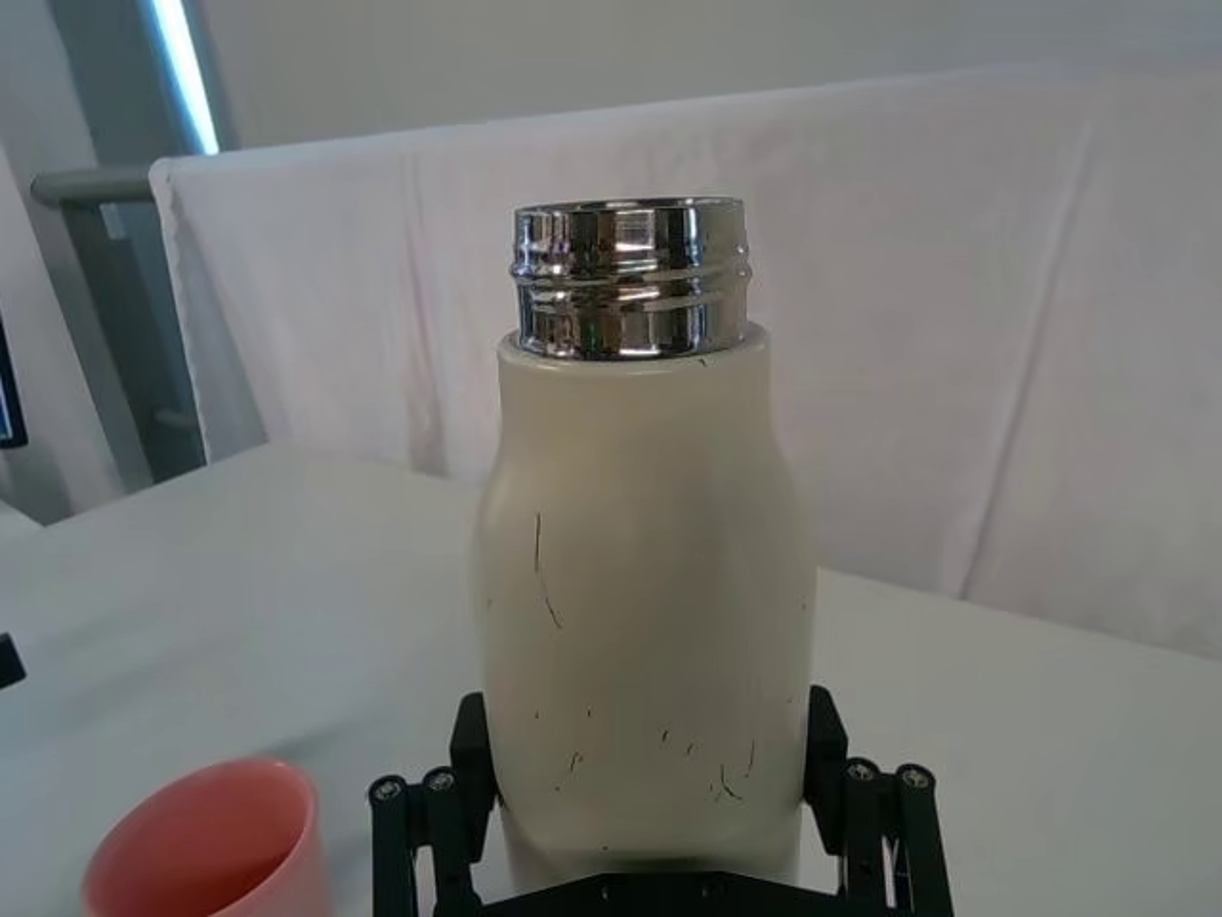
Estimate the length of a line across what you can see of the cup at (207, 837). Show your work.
Actual size ≈ 7.0 cm
Edge pixels: (105, 837), (319, 837)
Apparent size = 319 - 105 = 214 px
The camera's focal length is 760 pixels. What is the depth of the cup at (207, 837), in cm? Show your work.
Distance = focal length × actual size / apparent size = 760 × 7.0 / 214 = 24.9 cm
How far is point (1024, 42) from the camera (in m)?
0.584
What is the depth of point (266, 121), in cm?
105.4
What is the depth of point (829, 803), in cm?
14.7
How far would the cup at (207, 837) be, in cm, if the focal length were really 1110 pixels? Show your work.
Distance = focal length × actual size / apparent size = 1110 × 7.0 / 214 = 36.3 cm
